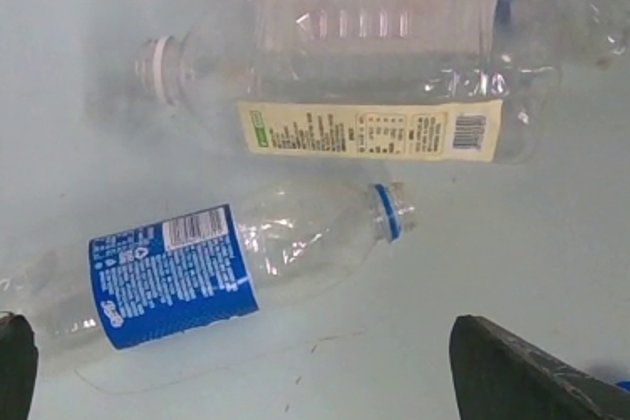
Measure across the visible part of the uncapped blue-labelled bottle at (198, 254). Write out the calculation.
Real size: about 5.7 cm
Opposite edges: (187, 214), (218, 320)
Size in the image = sqrt((218 - 187)^2 + (320 - 214)^2) = 110 px
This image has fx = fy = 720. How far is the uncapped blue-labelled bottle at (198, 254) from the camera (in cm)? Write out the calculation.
Depth = focal length * real size / size in the image = 720 * 5.7 / 110 = 37.3 cm
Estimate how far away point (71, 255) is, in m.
0.428
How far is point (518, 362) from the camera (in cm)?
11.3
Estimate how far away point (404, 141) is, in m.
0.394
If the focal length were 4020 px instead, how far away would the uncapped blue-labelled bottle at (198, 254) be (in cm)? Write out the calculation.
Depth = focal length * real size / size in the image = 4020 * 5.7 / 110 = 208.3 cm
